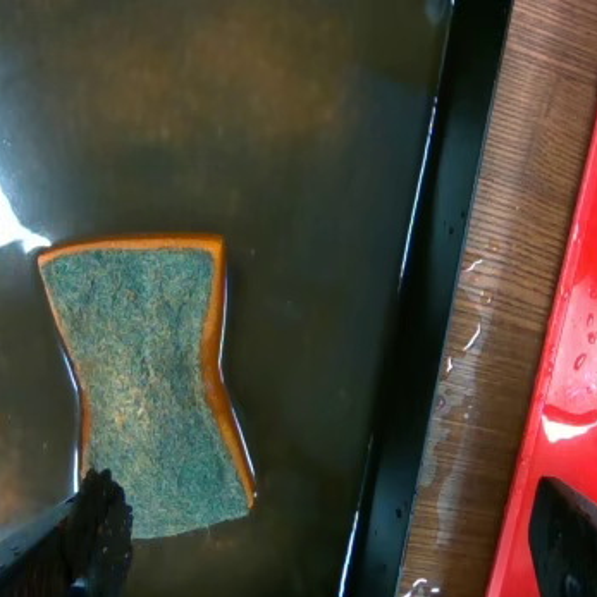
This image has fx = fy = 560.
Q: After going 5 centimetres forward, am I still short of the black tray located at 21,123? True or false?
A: True.
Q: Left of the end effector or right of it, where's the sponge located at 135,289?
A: Left, judging by the image.
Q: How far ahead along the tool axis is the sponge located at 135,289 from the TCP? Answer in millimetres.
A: Approximately 82 millimetres.
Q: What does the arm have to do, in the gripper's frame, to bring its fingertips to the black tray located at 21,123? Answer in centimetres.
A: It's 9.8 centimetres left, 4.8 centimetres up and 11.5 centimetres forward in the gripper's frame.
